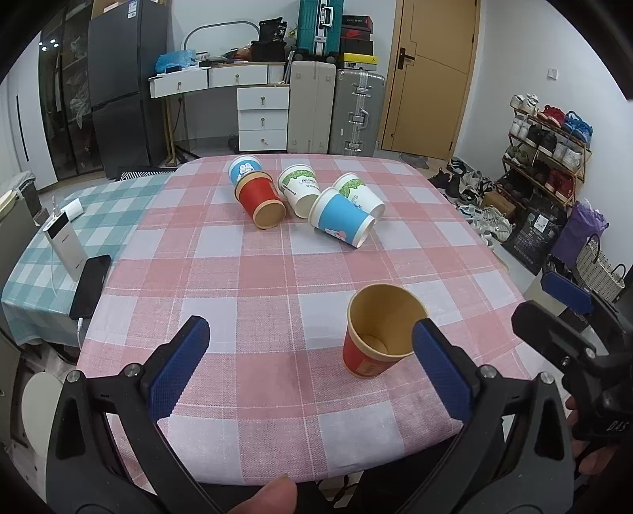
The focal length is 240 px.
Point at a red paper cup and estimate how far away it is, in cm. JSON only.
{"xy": [256, 193], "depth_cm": 37.5}
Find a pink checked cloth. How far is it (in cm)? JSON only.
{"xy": [271, 402], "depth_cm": 19.9}
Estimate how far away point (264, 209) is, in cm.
36.4
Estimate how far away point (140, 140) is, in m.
1.351
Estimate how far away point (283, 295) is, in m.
0.300
